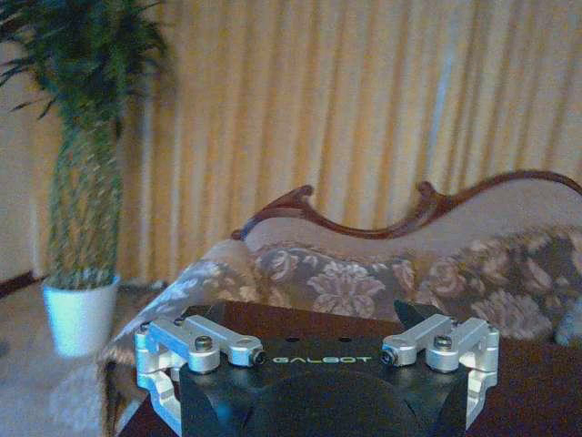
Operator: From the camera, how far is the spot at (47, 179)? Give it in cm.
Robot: 228.6 cm
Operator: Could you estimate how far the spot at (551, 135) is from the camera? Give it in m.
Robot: 2.121 m
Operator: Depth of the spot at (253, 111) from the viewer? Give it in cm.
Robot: 217.8 cm
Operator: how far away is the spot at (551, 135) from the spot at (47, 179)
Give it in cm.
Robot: 313.8 cm
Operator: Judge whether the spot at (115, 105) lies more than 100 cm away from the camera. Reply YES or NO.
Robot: YES
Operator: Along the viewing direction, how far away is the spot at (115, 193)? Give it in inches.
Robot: 68.2 in
